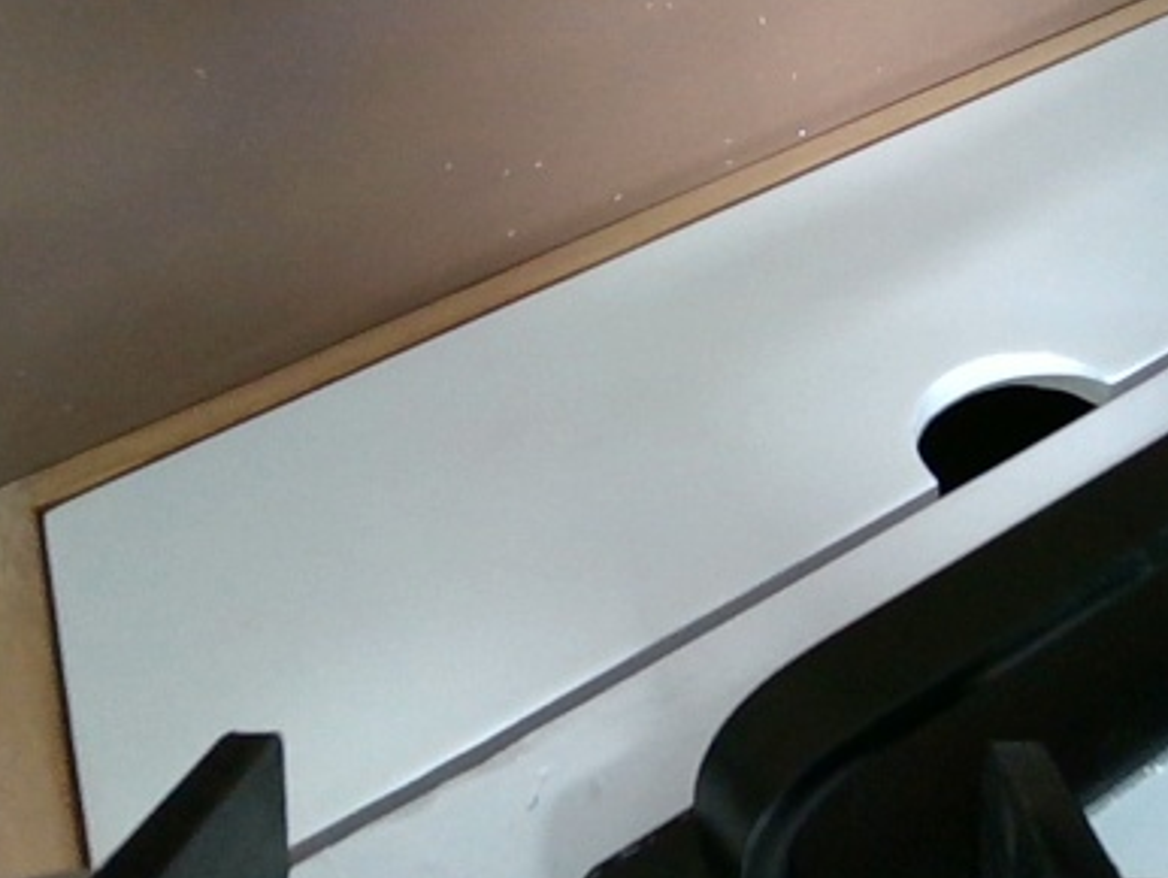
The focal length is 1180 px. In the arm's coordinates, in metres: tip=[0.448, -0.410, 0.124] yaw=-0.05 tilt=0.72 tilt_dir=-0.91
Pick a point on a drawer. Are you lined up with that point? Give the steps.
Drawer: at (639, 491)
Going straight down, the gripper lands at: (634, 762)
Offset right in the image: about 0.030 m
Offset up in the image: about -0.008 m (measured parallel to the ground, though from here the point appears above the landing spot)
Image right, in the arm's axes = (cos(yaw), sin(yaw)) = (cos(-0.05), sin(-0.05)) = (0.999, -0.050)
Image up, in the arm's axes = (-sin(yaw), cos(yaw)) = (0.050, 0.999)
Move = offset right * image right + offset up * image up = 0.030 * (0.999, -0.050) + (-0.008) * (0.050, 0.999) = (0.030, -0.009) m
Goal = tip + move = (0.448, -0.410) + (0.030, -0.009) = (0.478, -0.419) m
Length of the move = sqrt(0.030^2 + (-0.009)^2) = 0.031 m
Lined up (within 0.02 m)? 0.031 >= 0.02, so no
